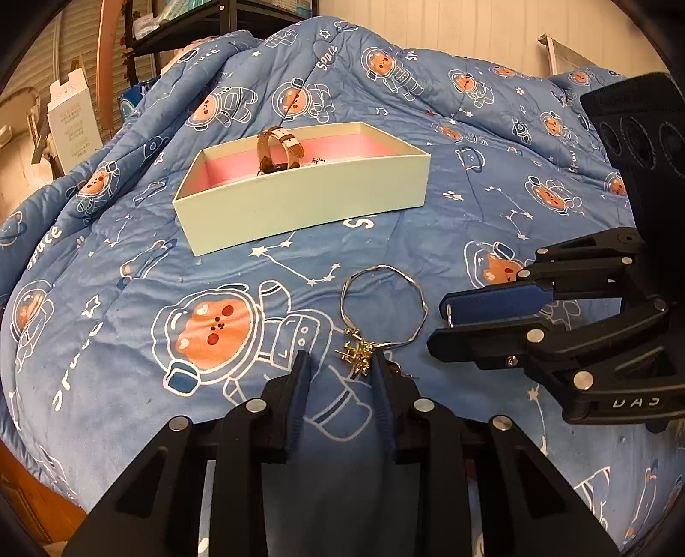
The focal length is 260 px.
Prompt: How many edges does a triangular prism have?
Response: Nine edges

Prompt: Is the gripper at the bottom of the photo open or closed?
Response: The gripper is open, with a gap between its two fingers.

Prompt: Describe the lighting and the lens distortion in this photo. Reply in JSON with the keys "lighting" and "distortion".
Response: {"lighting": "indoor, fairly even", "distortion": "wide-angle, fisheye-like"}

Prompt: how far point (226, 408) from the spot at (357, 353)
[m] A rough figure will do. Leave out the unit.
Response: 0.07

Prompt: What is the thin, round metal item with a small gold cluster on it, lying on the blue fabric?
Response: A bracelet or bangle

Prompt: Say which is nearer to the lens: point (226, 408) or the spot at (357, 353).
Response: point (226, 408)

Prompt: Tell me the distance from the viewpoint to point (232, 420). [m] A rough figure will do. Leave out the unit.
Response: 0.07

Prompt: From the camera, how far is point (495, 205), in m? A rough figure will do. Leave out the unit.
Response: 0.24

